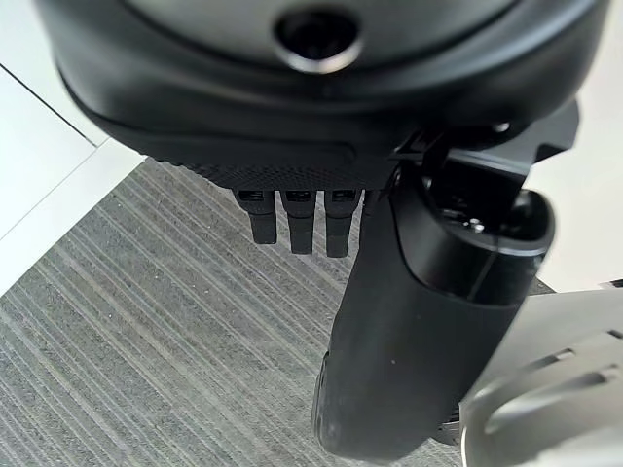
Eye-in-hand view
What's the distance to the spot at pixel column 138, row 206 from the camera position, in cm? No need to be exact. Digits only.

61

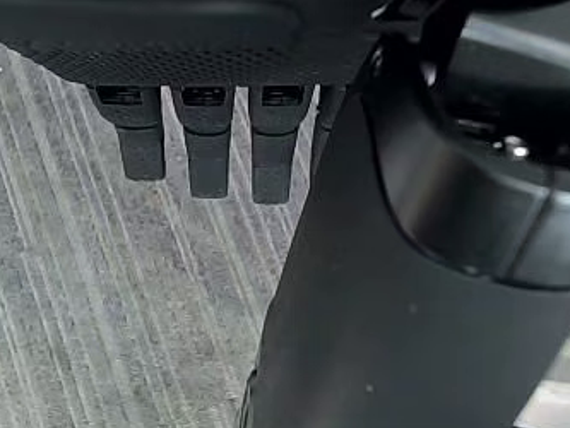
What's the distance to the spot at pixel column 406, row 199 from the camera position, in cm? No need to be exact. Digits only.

6

